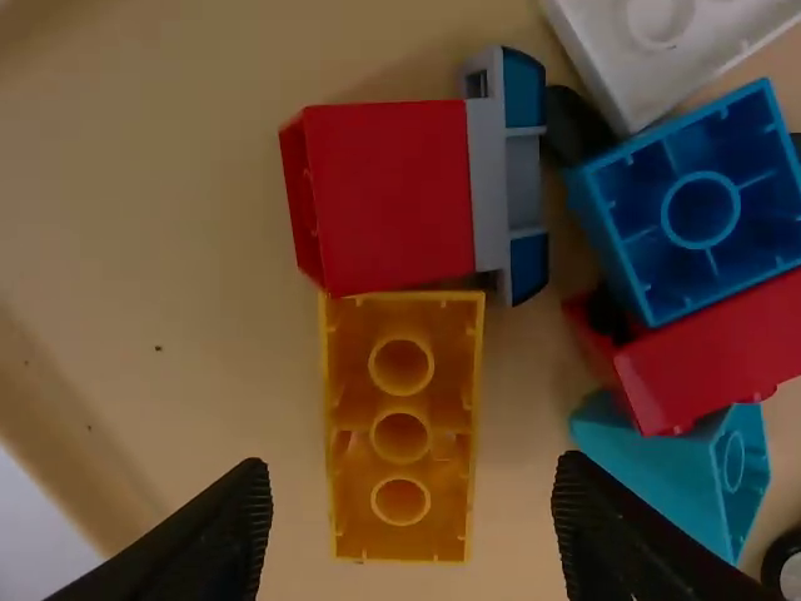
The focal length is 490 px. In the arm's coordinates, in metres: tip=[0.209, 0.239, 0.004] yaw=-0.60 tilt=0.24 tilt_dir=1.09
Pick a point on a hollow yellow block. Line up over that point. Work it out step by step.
Hollow yellow block: at (401, 532)
Going straight down, the gripper lands at: (415, 444)
Gap right in the image ≈ -0.005 m
Gap up in the image ≈ -0.025 m
Image right, in the arm's axes = (cos(yaw), sin(yaw)) = (cos(-0.60), sin(-0.60)) = (0.825, -0.565)
Image up, in the arm's axes = (-sin(yaw), cos(yaw)) = (0.565, 0.825)
Move = gap right × image right + gap up × image up = -0.005 × (0.825, -0.565) + (-0.025) × (0.565, 0.825) = (-0.018, -0.018) m
New position = tip + move = (0.209, 0.239) + (-0.018, -0.018) = (0.191, 0.221) m
Length of the move = √((-0.018)² + (-0.018)²) = 0.025 m
Lined up before the move (within 0.02 m)? 0.025 ≥ 0.02, so no
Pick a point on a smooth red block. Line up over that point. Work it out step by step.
Smooth red block: at (391, 194)
Going straight down, the gripper lands at: (415, 444)
Gap right in the image ≈ -0.004 m
Gap up in the image ≈ 0.055 m
Image right, in the arm's axes = (cos(yaw), sin(yaw)) = (cos(-0.60), sin(-0.60)) = (0.825, -0.565)
Image up, in the arm's axes = (-sin(yaw), cos(yaw)) = (0.565, 0.825)
Move = gap right × image right + gap up × image up = -0.004 × (0.825, -0.565) + 0.055 × (0.565, 0.825) = (0.028, 0.048) m
New position = tip + move = (0.209, 0.239) + (0.028, 0.048) = (0.237, 0.287) m
Length of the move = √(0.028² + 0.048²) = 0.056 m
Lined up before the move (within 0.02 m)? 0.056 ≥ 0.02, so no
